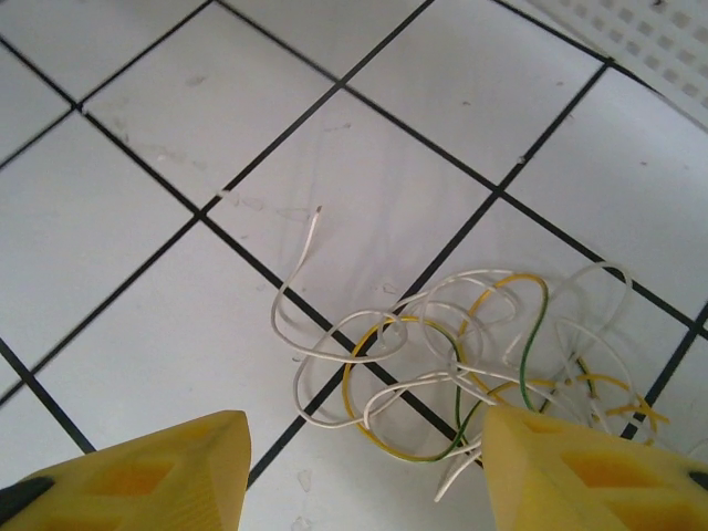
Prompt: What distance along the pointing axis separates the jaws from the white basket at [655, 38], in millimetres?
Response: 149 mm

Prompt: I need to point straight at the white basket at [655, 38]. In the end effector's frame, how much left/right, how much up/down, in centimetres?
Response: 13.0 cm right; 7.9 cm up

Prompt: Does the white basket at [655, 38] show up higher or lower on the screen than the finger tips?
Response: higher

